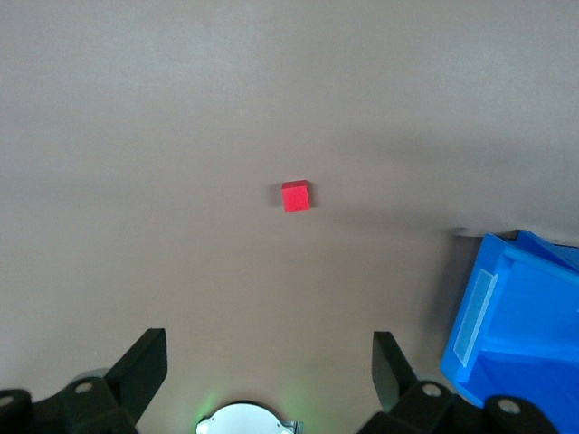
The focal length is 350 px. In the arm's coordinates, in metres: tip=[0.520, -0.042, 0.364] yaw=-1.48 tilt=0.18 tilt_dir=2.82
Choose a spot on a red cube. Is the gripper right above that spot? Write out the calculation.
Red cube: pixel (294, 192)
Spot straight below the gripper: (302, 204)
Gap right in the picture ≈ -0.010 m
Gap up in the picture ≈ 0.017 m
Picture right, in the arm's axes = (cos(yaw), sin(yaw)) = (cos(-1.48), sin(-1.48)) = (0.091, -0.996)
Picture up, in the arm's axes = (-sin(yaw), cos(yaw)) = (0.996, 0.091)
Move = gap right · picture right + gap up · picture up = -0.010 · (0.091, -0.996) + 0.017 · (0.996, 0.091) = (0.016, 0.012) m
New position = tip + move = (0.520, -0.042) + (0.016, 0.012) = (0.536, -0.030) m
Length of the move = √(0.016² + 0.012²) = 0.02000 m
Lined up (within 0.02 m)? 0.02000 ≥ 0.02, so no
